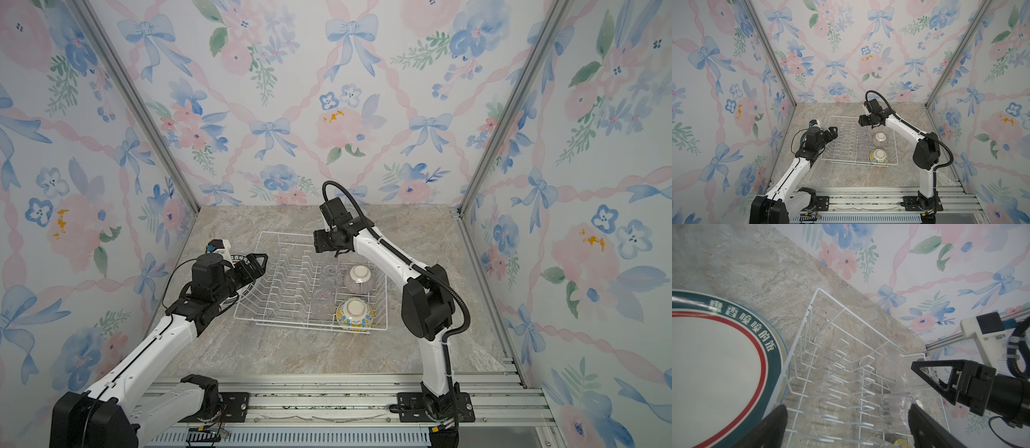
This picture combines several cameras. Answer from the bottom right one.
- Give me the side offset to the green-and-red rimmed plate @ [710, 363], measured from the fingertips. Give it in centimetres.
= left 18.0
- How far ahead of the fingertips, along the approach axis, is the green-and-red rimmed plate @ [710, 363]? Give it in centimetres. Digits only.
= 7.5
